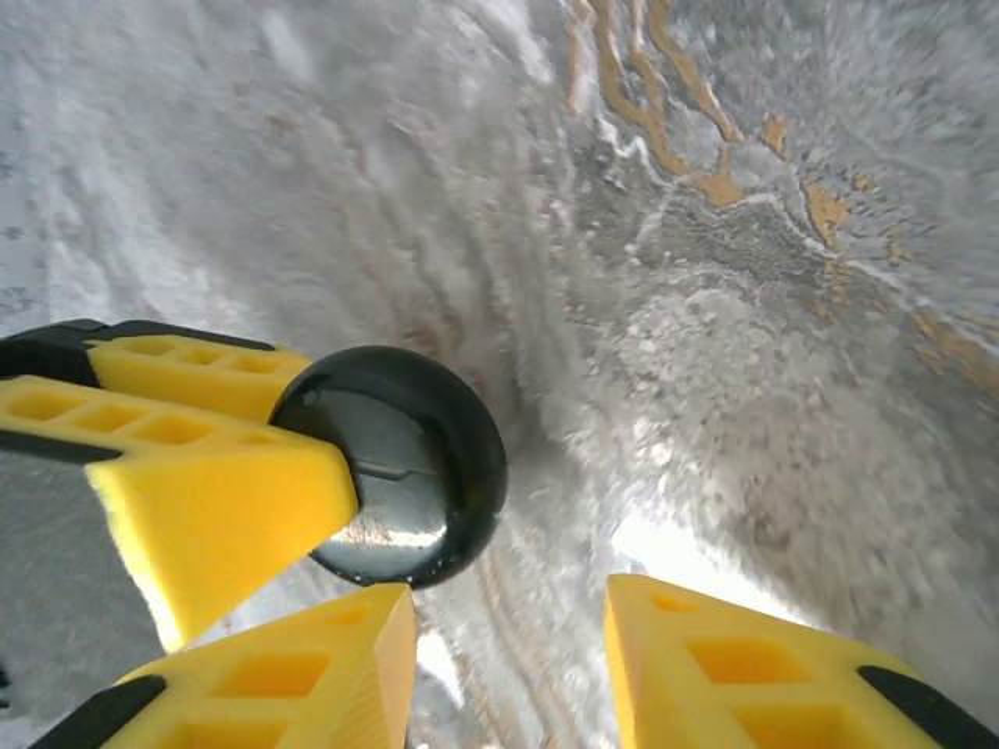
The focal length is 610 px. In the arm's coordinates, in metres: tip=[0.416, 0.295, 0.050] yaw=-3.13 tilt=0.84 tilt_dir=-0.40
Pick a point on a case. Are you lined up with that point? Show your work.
Case: pixel (409, 465)
Spot straight below the gripper: (625, 544)
Offset right in the image ≈ -0.027 m
Offset up in the image ≈ 0.016 m
Image right, in the arm's axes = (cos(yaw), sin(yaw)) = (cos(-3.13), sin(-3.13)) = (-1.000, -0.012)
Image up, in the arm's axes = (-sin(yaw), cos(yaw)) = (0.012, -1.000)
Move = offset right * image right + offset up * image up = -0.027 * (-1.000, -0.012) + 0.016 * (0.012, -1.000) = (0.027, -0.016) m
Goal = tip + move = (0.416, 0.295) + (0.027, -0.016) = (0.443, 0.279) m
Length of the move = sqrt(0.027^2 + (-0.016)^2) = 0.031 m
Lined up (within 0.02 m)? 0.031 >= 0.02, so no
